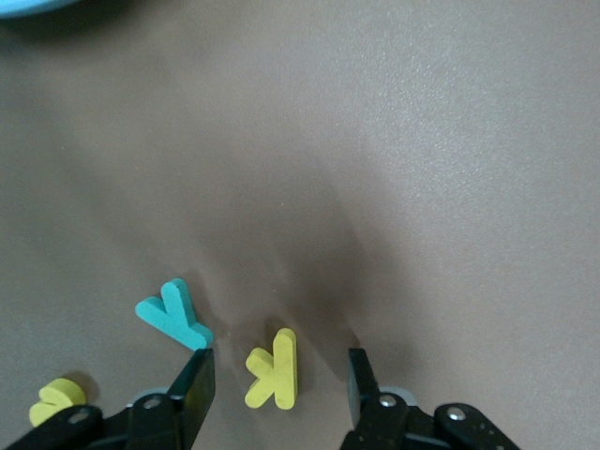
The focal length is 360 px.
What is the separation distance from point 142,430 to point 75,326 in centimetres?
9.7

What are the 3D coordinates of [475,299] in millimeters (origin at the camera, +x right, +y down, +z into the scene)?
(69, 28, 144)

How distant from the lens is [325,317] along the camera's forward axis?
15.3cm

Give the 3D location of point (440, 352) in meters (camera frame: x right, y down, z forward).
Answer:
(0.056, 0.051, 0.149)

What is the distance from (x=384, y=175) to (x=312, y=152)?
1.17 inches

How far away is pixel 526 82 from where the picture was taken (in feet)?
0.428

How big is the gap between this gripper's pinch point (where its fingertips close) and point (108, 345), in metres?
0.081

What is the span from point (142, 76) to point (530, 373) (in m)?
0.198

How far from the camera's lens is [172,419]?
104 millimetres

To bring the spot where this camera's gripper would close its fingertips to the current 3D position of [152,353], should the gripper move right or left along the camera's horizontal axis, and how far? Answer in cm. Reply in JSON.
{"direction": "left", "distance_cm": 5.9}

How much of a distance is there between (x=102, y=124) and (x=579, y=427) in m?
0.233

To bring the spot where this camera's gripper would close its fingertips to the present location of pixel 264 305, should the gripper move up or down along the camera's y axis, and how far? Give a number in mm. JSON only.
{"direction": "up", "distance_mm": 30}

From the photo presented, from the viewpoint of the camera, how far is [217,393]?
0.165m

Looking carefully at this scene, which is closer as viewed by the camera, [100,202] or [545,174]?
[545,174]

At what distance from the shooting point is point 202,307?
15.9 centimetres

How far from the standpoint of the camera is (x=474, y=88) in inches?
5.23

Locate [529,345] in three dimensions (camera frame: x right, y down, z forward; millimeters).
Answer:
(90, 47, 144)

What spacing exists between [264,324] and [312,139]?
80 mm

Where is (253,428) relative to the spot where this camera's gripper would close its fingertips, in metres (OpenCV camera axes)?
(-0.012, 0.029, 0.001)

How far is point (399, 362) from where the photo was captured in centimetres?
15.2

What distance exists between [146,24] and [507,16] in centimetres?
13.6

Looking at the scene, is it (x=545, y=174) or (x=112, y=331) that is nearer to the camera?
(x=545, y=174)

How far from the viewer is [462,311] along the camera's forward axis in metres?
0.145

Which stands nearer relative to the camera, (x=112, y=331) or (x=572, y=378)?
(x=572, y=378)

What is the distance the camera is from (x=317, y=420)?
6.31 inches
